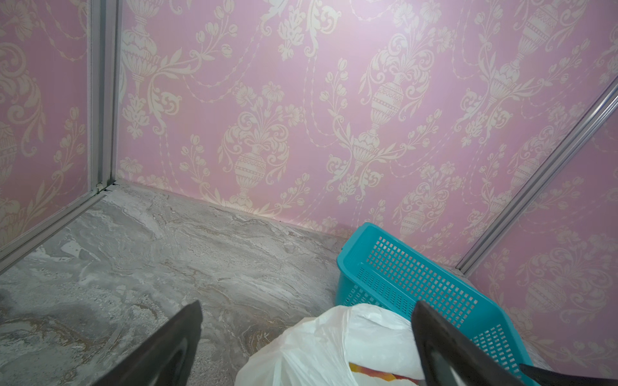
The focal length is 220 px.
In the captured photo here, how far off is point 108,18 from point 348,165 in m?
0.580

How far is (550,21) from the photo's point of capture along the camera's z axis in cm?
52.8

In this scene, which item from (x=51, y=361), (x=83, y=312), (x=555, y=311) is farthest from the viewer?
(x=555, y=311)

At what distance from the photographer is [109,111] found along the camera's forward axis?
0.467 metres

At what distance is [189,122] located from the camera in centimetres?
51.7

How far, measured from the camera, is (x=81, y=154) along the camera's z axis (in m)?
0.458

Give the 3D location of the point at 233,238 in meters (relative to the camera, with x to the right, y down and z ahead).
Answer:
(-0.168, 0.105, 0.502)

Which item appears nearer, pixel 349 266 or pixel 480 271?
pixel 349 266

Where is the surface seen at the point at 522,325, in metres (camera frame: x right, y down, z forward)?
(0.669, 0.394, 0.670)

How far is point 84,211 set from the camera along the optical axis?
41.4cm

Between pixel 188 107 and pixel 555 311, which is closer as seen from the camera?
pixel 188 107

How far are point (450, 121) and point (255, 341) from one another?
67.7cm

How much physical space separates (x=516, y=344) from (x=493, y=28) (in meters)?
0.642

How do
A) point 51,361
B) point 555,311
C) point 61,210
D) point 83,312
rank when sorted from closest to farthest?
point 51,361 → point 83,312 → point 61,210 → point 555,311

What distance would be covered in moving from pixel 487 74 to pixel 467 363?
2.403 ft

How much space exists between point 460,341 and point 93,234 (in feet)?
1.708

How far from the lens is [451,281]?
0.524 m

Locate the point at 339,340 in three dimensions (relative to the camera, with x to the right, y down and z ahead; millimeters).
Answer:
(29, 124, 189)

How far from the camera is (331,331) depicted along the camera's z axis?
0.195 meters

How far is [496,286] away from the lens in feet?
2.489

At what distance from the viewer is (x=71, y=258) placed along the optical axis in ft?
1.086

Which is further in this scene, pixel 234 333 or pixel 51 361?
pixel 234 333

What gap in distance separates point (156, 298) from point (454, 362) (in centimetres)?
39.5
